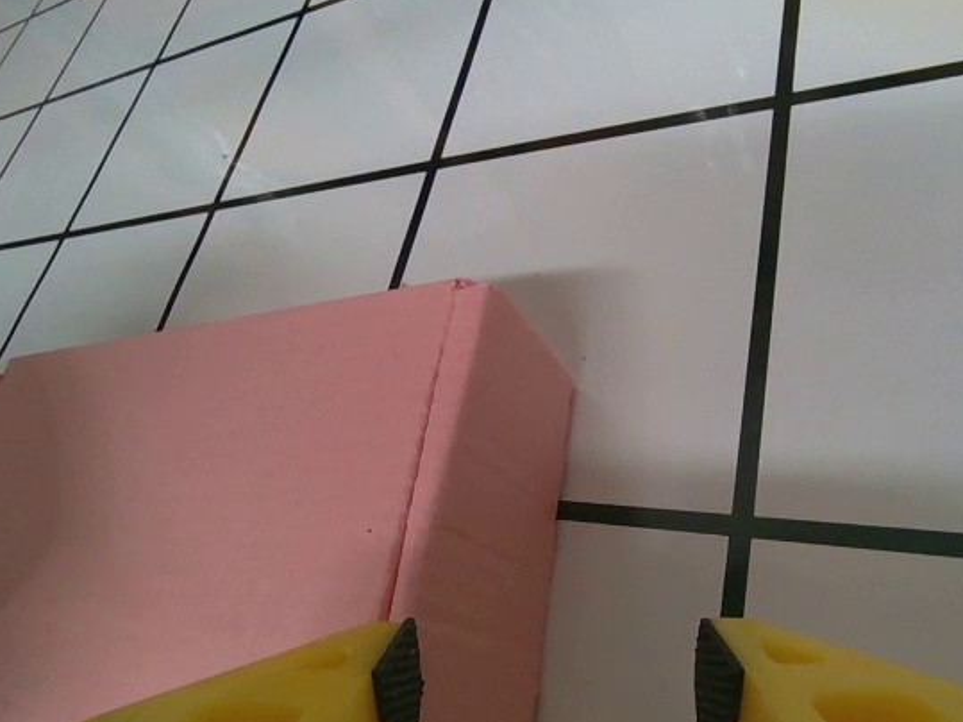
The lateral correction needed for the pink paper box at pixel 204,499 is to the left.
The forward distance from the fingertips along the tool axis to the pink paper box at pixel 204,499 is 0.039 meters.
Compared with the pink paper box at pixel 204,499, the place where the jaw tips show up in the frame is lower.
